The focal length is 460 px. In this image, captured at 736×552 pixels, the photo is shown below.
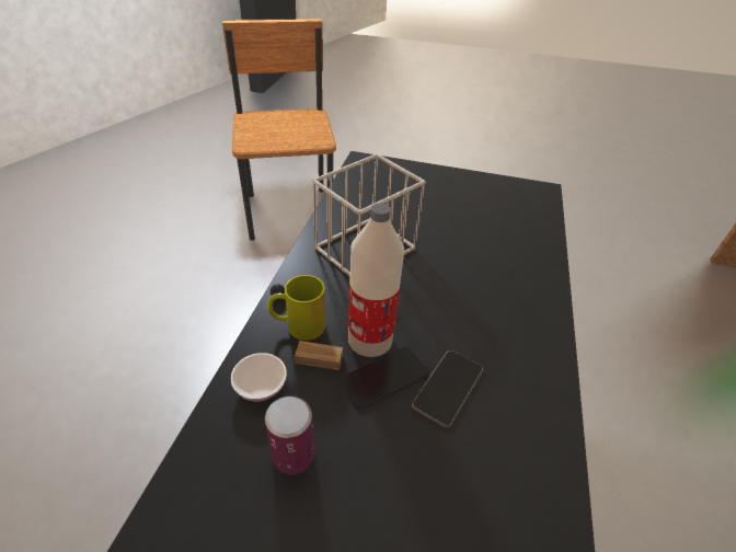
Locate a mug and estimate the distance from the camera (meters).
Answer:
(302, 313), 0.856 meters

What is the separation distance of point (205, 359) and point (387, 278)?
3.794 feet

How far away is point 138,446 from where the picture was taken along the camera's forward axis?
142.1cm

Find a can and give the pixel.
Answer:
(290, 434)

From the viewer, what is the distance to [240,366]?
820 mm

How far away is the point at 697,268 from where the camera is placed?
220.7cm

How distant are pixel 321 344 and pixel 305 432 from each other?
0.247m

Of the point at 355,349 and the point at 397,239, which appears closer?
the point at 397,239

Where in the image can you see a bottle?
(375,284)

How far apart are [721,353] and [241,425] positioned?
1896 mm

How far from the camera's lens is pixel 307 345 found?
870 millimetres

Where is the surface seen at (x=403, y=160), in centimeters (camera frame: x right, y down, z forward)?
(10.9, -36.2, 145.9)

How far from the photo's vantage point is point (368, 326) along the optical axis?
0.830m

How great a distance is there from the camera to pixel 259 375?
83.8 cm

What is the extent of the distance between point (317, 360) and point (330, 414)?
0.104 meters

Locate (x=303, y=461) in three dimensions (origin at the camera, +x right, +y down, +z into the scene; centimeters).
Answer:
(-9.8, 28.0, 69.4)

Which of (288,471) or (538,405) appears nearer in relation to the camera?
(288,471)

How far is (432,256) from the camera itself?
1.118m

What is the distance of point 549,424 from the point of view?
80.4 centimetres

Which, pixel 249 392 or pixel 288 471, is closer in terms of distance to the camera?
pixel 288 471

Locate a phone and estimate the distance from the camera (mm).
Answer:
(447, 389), 834 mm
